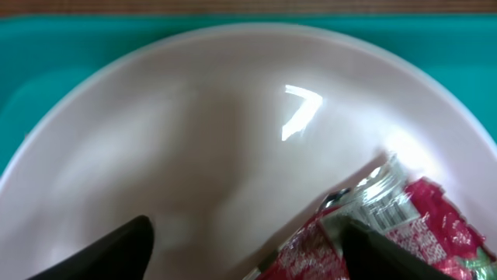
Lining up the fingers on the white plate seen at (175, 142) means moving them 3 cm left and 3 cm up.
